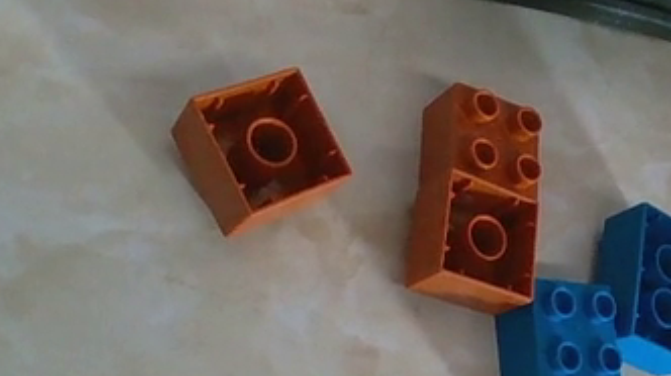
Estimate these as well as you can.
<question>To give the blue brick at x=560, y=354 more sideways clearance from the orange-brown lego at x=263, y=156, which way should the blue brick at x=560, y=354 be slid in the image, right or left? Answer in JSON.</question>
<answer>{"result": "right"}</answer>
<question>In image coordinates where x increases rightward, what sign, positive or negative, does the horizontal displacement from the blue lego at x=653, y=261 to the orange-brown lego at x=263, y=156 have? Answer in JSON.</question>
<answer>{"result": "negative"}</answer>
